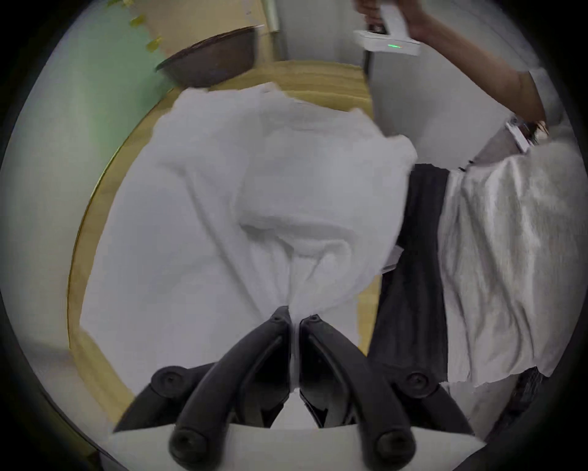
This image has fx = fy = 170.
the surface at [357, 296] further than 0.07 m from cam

yes

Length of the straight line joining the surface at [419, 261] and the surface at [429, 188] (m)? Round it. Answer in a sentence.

Going straight from the surface at [419, 261] to the surface at [429, 188] covers 0.15 m.

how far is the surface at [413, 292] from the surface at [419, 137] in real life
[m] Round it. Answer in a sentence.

The surface at [413, 292] lies at a distance from the surface at [419, 137] of about 1.00 m.

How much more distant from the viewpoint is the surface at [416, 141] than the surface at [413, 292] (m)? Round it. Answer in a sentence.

The surface at [416, 141] is farther from the camera than the surface at [413, 292] by 0.55 m.

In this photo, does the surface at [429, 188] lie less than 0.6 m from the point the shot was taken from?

yes

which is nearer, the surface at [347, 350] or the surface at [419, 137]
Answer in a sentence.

The nearer to the camera, of the surface at [347, 350] and the surface at [419, 137], is the surface at [347, 350].

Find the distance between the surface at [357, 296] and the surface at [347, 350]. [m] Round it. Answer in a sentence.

The surface at [347, 350] lies at a distance from the surface at [357, 296] of about 0.11 m.

